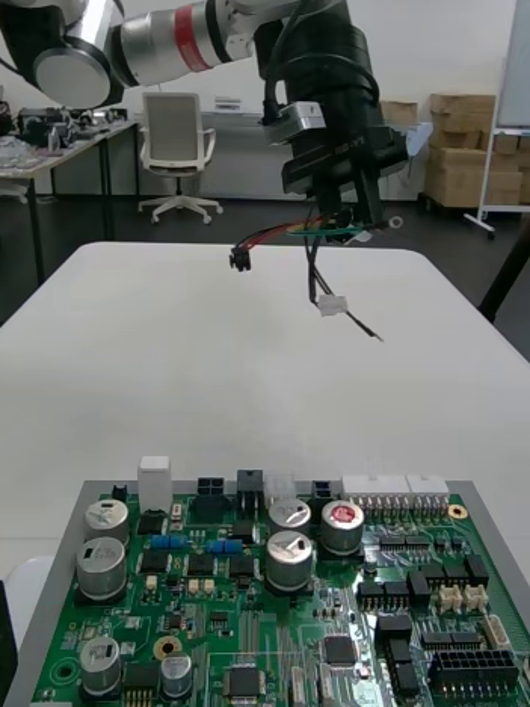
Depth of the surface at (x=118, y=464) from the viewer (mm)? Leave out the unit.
550

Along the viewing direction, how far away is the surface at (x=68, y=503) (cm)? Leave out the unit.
49.8

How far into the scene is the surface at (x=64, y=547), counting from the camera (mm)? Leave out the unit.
247

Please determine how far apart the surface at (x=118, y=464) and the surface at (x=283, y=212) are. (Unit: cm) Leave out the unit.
427.5

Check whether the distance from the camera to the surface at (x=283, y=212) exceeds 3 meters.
yes

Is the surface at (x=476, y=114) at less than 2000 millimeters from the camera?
no

